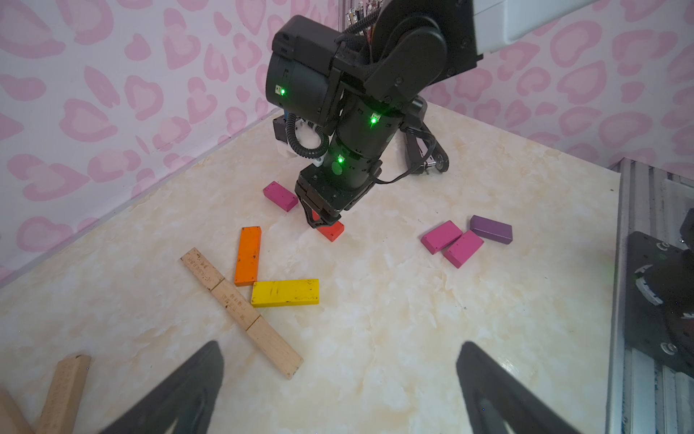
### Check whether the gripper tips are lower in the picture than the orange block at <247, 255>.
Yes.

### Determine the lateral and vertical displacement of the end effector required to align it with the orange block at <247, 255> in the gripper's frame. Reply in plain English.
Move the gripper 13.7 centimeters left and 12.6 centimeters down.

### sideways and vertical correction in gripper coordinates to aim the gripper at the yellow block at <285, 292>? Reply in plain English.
Shift 7.4 centimeters left and 14.9 centimeters down.

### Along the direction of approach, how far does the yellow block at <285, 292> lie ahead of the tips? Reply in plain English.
It's 18.8 centimeters.

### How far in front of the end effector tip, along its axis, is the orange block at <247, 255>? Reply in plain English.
23.6 centimeters more.

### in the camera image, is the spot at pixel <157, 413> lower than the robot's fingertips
Yes.

